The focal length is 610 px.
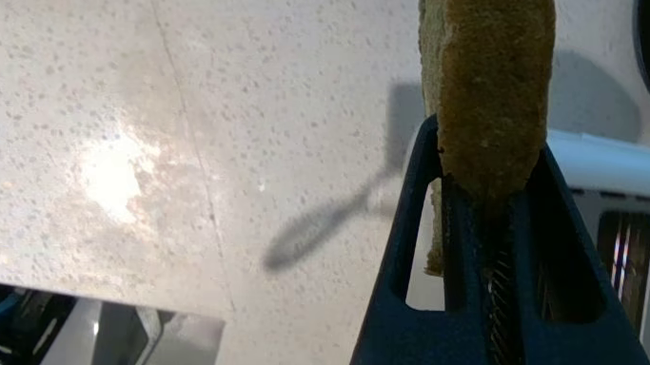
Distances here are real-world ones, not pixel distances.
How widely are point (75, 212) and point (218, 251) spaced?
90 mm

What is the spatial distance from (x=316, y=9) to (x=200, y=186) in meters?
0.140

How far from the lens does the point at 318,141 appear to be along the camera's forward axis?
423 millimetres

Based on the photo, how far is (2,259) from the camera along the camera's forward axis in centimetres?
41.7

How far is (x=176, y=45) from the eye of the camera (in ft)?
1.345

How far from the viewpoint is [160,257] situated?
1.389 feet

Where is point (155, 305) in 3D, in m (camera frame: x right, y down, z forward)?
(-0.107, 0.080, 0.426)

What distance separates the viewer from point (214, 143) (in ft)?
1.372

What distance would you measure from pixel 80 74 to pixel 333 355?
0.248 meters

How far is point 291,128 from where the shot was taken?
1.381 feet

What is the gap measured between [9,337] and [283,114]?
2.750 ft

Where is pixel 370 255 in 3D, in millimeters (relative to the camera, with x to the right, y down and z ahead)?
(33, 51, 434)

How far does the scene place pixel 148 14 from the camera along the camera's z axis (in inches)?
16.01

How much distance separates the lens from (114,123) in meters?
0.412

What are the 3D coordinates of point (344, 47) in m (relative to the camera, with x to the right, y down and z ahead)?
(0.015, -0.092, 0.418)

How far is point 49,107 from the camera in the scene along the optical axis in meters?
0.409

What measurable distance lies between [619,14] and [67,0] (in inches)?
14.90

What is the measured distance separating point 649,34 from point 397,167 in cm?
21.3
